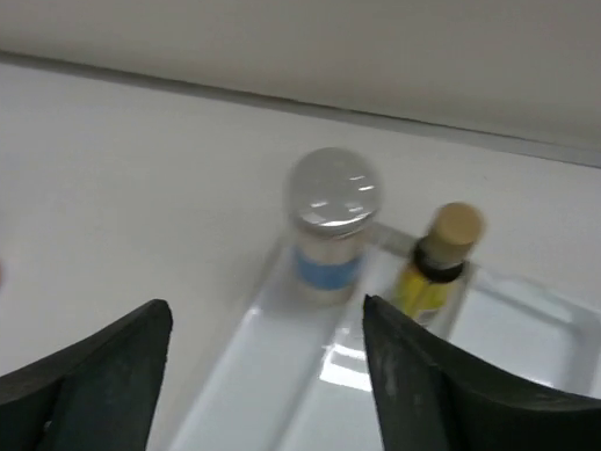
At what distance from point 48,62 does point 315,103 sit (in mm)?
333

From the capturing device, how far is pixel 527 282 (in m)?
0.403

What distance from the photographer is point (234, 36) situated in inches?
18.51

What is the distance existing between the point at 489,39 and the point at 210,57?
0.910 ft

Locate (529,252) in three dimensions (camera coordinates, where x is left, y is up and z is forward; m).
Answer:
(-0.207, -0.024, 0.420)

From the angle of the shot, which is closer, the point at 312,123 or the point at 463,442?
the point at 463,442

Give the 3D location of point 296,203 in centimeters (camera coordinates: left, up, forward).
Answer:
(0.3, 1.3, 27.5)

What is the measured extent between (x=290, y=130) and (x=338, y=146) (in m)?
0.054

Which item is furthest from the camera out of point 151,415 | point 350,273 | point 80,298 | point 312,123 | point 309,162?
point 312,123

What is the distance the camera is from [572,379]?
361 millimetres

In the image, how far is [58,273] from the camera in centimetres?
42.0

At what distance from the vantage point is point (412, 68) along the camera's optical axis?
454 mm

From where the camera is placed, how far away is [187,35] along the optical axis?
1.585ft

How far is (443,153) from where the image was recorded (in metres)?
0.474

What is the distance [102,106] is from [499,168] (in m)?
0.431

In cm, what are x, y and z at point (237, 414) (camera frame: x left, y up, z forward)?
(5.0, -15.1, 35.7)

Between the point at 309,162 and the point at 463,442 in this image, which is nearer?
the point at 463,442

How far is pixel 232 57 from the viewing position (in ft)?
1.626

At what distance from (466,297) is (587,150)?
215mm

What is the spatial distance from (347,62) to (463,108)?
129mm

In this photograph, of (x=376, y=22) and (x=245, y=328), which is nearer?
(x=245, y=328)

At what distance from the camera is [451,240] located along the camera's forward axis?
0.840ft

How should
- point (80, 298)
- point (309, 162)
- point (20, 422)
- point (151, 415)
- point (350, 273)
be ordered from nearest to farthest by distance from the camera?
point (20, 422), point (151, 415), point (309, 162), point (350, 273), point (80, 298)
